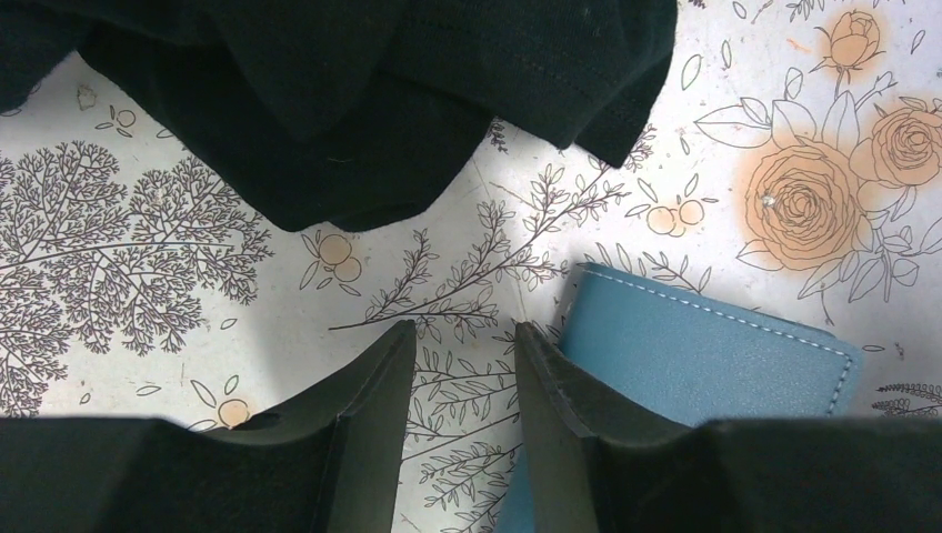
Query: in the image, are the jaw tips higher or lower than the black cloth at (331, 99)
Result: Lower.
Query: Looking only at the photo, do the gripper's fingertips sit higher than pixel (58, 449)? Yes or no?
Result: Yes.
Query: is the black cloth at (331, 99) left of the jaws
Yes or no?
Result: Yes.
